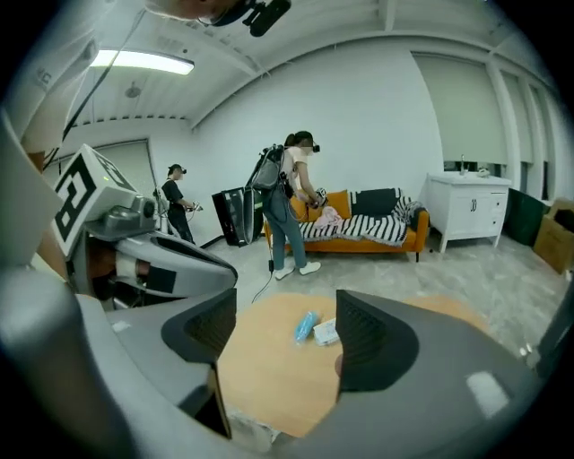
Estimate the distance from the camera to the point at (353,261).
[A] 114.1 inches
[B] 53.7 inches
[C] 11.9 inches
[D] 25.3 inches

B

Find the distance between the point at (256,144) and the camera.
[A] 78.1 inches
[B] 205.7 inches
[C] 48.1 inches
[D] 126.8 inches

A

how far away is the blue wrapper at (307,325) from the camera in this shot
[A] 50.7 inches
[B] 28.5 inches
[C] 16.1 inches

C

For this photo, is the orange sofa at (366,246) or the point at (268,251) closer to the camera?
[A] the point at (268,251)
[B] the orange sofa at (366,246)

B

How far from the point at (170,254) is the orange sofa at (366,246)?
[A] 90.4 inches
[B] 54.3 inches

B

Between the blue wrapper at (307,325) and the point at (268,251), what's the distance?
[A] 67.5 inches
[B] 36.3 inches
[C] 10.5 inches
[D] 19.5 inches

A

